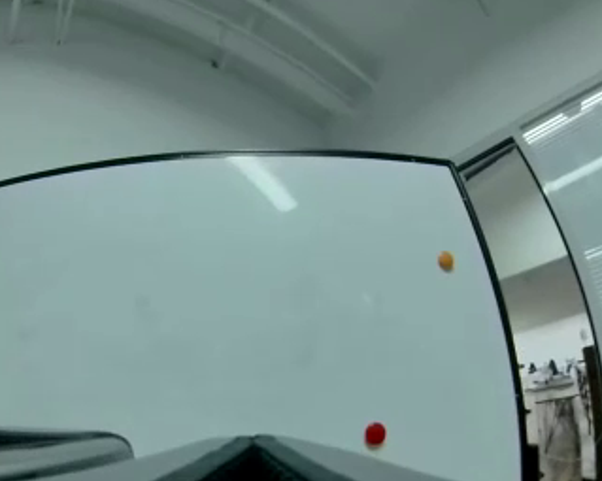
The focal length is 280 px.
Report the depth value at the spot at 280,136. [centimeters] 212.3 cm
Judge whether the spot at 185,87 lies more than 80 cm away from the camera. yes
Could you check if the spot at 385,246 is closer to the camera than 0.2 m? no
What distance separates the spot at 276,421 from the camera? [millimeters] 315 mm
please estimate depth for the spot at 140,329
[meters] 0.341 m
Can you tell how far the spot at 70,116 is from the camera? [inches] 41.7 in
